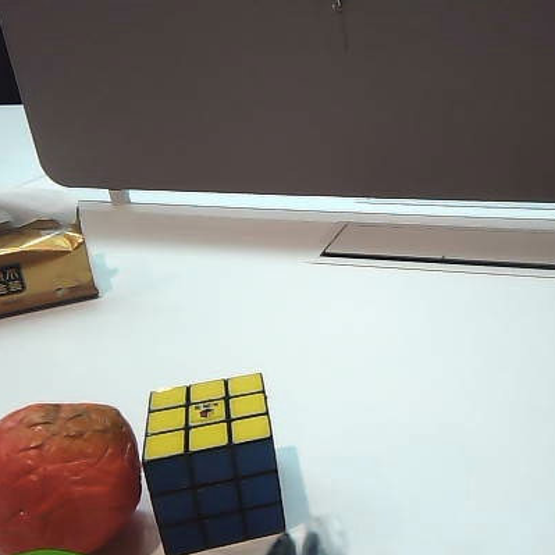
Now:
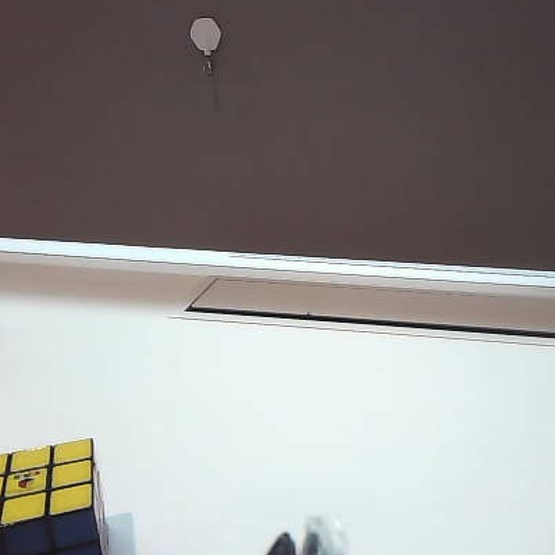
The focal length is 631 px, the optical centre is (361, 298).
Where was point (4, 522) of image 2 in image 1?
[192, 449]
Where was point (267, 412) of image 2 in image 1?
[414, 354]
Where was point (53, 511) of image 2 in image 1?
[236, 440]
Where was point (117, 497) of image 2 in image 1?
[282, 430]
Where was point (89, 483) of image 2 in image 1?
[265, 414]
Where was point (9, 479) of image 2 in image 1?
[190, 409]
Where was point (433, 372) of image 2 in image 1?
out of view
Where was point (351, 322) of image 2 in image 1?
[489, 265]
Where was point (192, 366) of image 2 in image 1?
[334, 309]
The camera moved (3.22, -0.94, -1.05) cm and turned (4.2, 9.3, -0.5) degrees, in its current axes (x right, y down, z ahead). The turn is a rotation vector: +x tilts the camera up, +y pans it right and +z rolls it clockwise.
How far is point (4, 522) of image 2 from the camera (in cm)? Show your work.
Match in image 1: (192, 449)
Lens distortion: small
Corrected for the turn = (192, 449) rotated by (-4.2, -9.3, 0.5) degrees = (69, 508)
Shift in x = 69 − 4 = 65 px
Pixels from centre = 69 − 361 = -292 px
Depth = (focal length × move right − pixels from centre × move ahead) ÷ shift = (631 × 3.22 − (-292) × (-1.05)) ÷ 65 = (2031.82 − 306.6) ÷ 65 = 1725.22 ÷ 65 = 26.5 cm
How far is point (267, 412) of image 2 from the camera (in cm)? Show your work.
Match in image 1: (414, 354)
Lens distortion: small
Corrected for the turn = (414, 354) rotated by (-4.2, -9.3, 0.5) degrees = (311, 401)
Shift in x = 311 − 267 = 44 px
Pixels from centre = 311 − 361 = -50 px
Depth = (focal length × move right − pixels from centre × move ahead) ÷ shift = (631 × 3.22 − (-50) × (-1.05)) ÷ 44 = (2031.82 − 52.5) ÷ 44 = 1979.32 ÷ 44 = 45.0 cm
